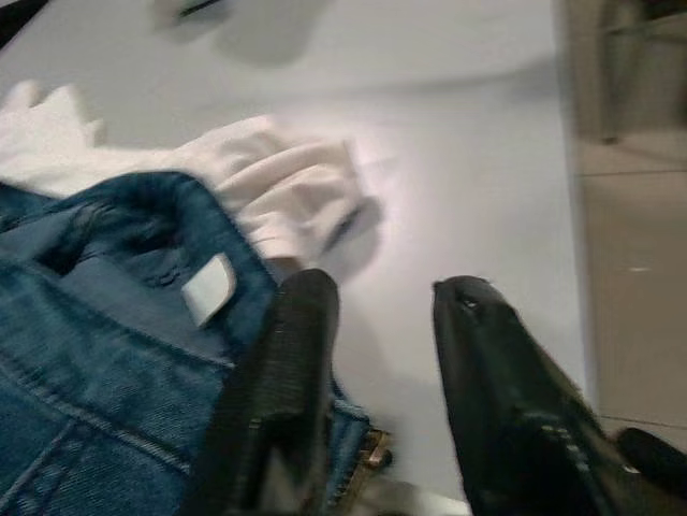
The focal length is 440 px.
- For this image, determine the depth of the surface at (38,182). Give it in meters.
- 0.307 meters
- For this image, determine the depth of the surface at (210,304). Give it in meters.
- 0.168 meters
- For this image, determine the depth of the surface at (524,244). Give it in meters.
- 0.181 meters
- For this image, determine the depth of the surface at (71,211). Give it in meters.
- 0.211 meters
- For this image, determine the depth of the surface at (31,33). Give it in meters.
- 0.624 meters
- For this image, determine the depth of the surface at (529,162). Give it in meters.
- 0.205 meters
